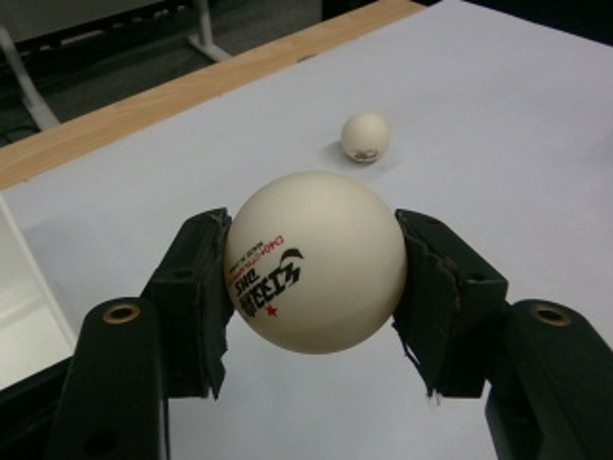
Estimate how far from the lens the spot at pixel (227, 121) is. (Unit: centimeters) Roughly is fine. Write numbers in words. Thirty-nine centimetres
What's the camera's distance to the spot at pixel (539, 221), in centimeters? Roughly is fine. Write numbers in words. Thirty-two centimetres
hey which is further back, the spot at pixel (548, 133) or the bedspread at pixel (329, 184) No bedspread visible
